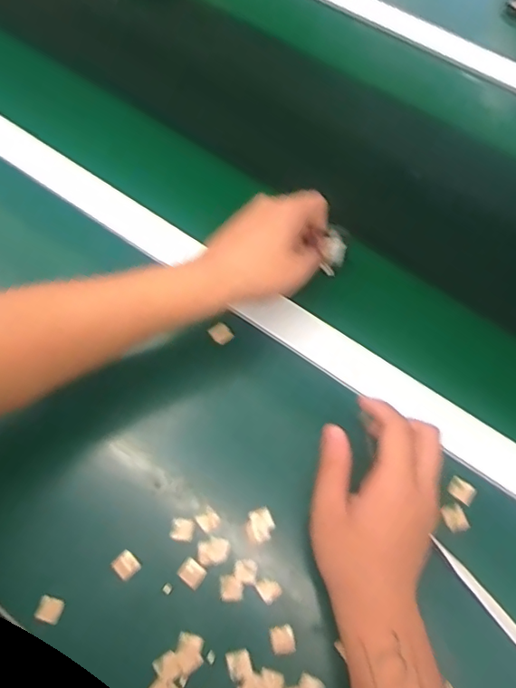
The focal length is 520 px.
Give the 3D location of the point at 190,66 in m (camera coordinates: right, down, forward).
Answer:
(-0.114, -0.467, 0.882)

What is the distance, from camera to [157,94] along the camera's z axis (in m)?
0.891

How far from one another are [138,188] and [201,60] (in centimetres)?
24.7

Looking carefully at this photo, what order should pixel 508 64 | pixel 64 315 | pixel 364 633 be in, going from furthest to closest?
pixel 508 64 > pixel 64 315 > pixel 364 633

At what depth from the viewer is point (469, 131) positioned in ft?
2.250

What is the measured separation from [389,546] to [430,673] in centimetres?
7.8

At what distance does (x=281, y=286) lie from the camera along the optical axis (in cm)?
42.9

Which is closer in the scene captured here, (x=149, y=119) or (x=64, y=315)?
(x=64, y=315)

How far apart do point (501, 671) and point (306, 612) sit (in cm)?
16.2

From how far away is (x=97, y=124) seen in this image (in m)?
0.878

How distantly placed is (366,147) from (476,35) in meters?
0.196

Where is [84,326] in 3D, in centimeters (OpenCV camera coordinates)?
(-12.2, -1.2, 36.8)

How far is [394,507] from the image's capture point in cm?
33.9

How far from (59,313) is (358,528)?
246 mm

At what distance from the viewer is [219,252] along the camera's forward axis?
0.419m

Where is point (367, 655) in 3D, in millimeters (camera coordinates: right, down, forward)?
(67, 191, 321)

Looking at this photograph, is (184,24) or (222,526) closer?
(222,526)

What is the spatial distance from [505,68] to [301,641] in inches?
26.74

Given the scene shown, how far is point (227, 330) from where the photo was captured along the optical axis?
481 millimetres

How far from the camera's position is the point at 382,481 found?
0.345 metres

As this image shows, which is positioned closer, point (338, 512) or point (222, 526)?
point (338, 512)

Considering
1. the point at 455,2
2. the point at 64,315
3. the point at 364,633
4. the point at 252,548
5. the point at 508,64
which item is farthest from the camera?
the point at 455,2

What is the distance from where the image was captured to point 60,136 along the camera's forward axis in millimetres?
868
